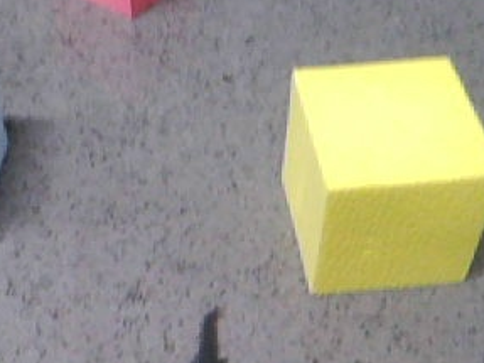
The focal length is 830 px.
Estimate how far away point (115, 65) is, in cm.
41.5
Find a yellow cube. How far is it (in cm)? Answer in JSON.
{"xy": [392, 169], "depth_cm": 27.8}
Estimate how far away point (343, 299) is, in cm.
31.5
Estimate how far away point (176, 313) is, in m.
0.31
